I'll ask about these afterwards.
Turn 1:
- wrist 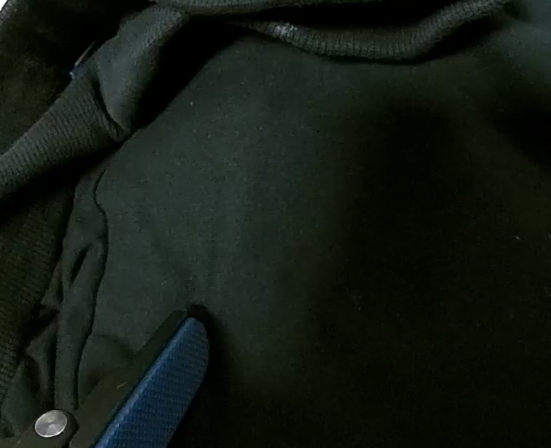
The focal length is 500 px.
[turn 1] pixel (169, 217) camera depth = 12.5 cm.
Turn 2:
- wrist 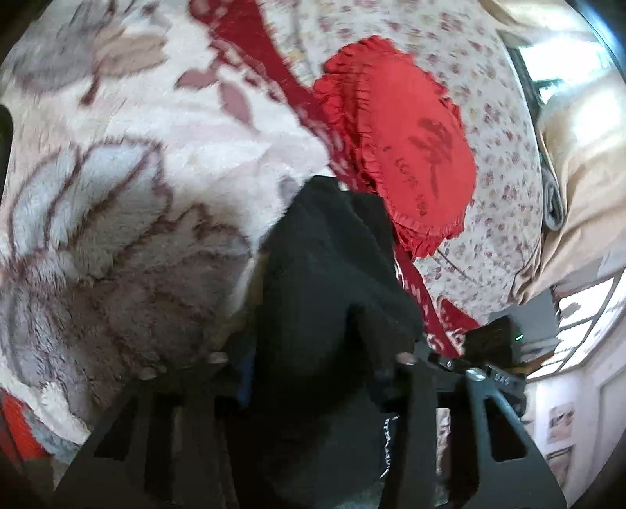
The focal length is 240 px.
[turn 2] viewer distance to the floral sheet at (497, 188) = 52.3 cm.
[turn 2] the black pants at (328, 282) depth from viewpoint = 12.6 cm.
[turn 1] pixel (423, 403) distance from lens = 9.9 cm.
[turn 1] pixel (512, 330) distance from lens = 9.8 cm.
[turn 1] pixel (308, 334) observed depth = 10.9 cm.
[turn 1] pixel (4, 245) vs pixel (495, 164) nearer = Pixel (495, 164).
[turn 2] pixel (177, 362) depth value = 8.2 cm.
